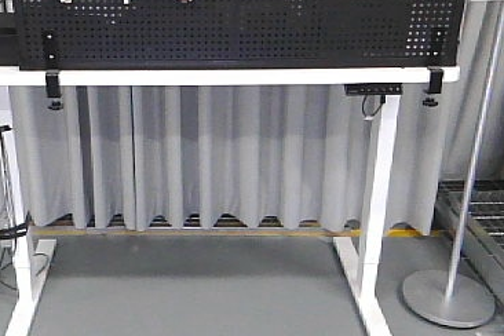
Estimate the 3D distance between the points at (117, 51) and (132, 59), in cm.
5.1
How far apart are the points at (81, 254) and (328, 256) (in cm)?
86.0
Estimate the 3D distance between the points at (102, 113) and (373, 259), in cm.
102.1
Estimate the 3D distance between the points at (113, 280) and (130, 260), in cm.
9.4
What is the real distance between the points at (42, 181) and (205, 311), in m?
0.78
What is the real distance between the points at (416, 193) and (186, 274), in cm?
89.1
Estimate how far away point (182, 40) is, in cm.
149.4
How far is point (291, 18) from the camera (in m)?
1.48
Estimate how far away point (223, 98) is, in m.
2.33
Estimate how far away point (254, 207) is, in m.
2.44
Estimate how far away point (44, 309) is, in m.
2.10
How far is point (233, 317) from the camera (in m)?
2.10
